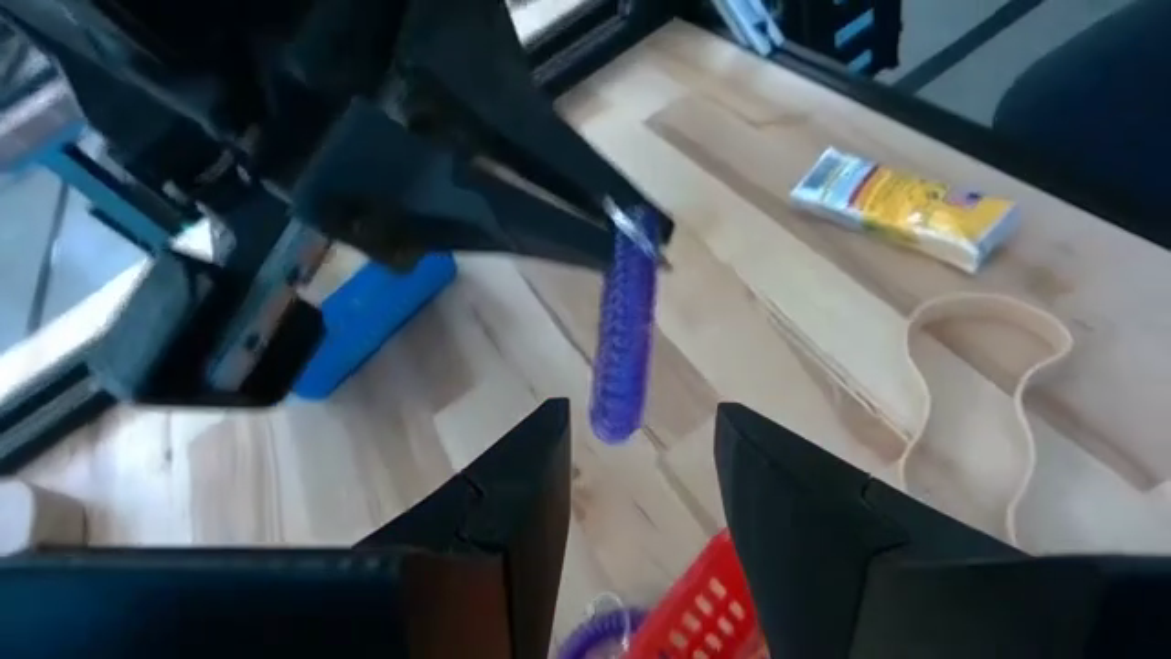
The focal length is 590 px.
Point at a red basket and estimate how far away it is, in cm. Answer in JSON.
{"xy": [701, 623], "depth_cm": 20.0}
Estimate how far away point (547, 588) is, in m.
0.083
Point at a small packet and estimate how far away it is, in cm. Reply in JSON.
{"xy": [954, 222], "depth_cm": 26.3}
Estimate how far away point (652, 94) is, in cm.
43.7
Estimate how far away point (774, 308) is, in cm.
29.8
